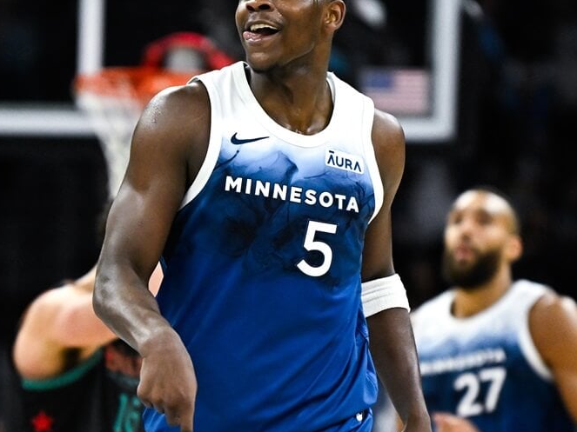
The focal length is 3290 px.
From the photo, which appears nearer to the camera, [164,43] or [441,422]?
[441,422]

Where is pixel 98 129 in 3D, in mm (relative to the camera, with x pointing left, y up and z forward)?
(841, 386, 14580)

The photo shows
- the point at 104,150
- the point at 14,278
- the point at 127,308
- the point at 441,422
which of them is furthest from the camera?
the point at 14,278

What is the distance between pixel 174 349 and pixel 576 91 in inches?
759

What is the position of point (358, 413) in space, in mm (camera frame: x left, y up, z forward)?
(-160, -449, 7471)

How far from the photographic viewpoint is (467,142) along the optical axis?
14.6 metres

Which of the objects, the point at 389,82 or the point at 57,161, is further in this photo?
the point at 57,161

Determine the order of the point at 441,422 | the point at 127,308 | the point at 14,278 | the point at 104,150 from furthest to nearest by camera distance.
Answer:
the point at 14,278 → the point at 104,150 → the point at 441,422 → the point at 127,308

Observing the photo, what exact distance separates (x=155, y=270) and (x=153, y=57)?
7.51m

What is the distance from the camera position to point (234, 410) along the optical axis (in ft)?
23.4

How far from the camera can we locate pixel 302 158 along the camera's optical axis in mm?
7208

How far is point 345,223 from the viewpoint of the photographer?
23.9ft

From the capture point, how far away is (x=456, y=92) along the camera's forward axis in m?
14.7

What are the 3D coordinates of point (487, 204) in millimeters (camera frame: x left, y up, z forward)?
(-729, 41, 12039)

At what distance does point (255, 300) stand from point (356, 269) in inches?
14.8

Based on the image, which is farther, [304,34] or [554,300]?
[554,300]

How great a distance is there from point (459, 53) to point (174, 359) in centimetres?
860

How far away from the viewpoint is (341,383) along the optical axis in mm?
7374

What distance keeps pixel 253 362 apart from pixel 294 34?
0.72 meters

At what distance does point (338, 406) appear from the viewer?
733 cm

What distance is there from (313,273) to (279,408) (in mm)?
306

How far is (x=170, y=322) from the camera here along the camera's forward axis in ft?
23.7

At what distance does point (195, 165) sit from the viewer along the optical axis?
7.01m
